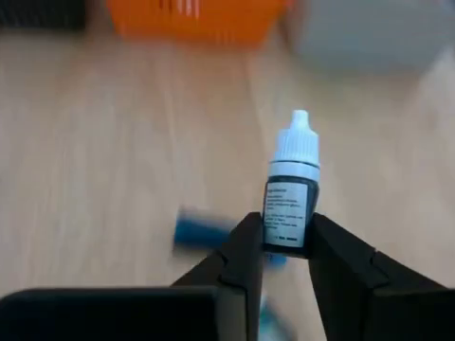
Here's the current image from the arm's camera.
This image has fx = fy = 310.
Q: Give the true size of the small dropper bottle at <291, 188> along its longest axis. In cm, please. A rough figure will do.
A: Around 5 centimetres
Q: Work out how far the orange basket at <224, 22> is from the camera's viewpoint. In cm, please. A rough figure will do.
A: Around 25 centimetres
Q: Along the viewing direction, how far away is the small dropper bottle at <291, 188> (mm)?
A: Around 96 millimetres
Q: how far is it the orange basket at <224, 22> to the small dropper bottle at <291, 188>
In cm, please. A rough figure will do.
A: Around 21 centimetres
